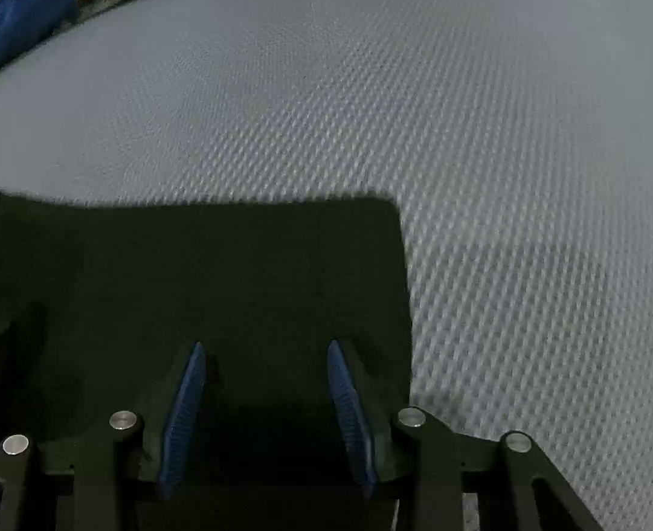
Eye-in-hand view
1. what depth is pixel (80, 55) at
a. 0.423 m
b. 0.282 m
b. 0.282 m
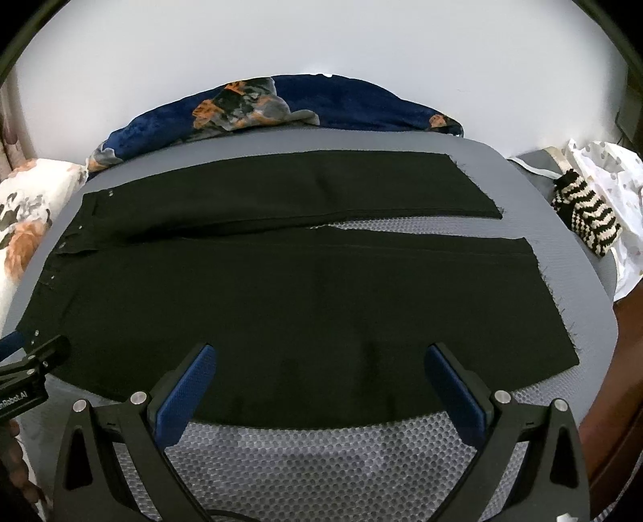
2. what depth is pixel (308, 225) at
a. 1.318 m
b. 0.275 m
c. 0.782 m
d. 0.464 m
b. 0.275 m
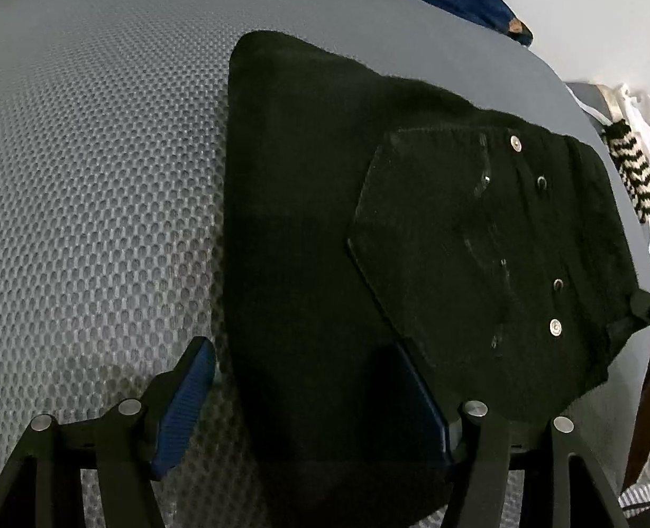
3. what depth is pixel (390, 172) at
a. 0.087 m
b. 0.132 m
b. 0.132 m
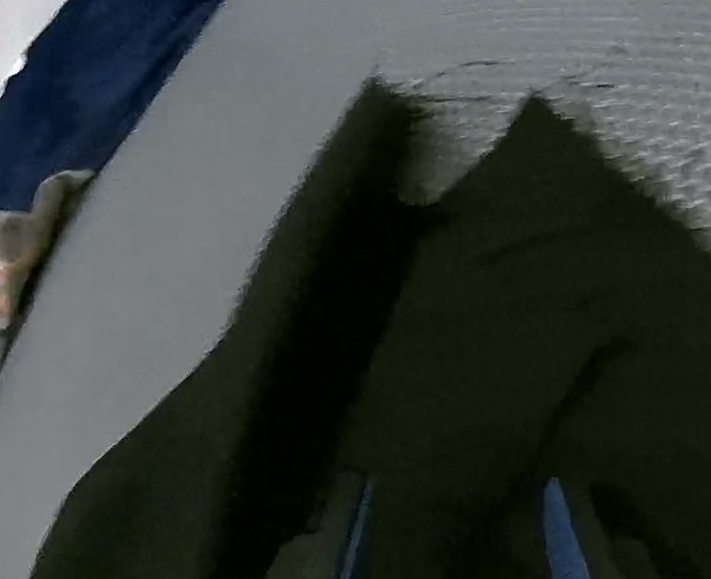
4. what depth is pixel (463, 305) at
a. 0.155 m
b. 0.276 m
a. 0.155 m
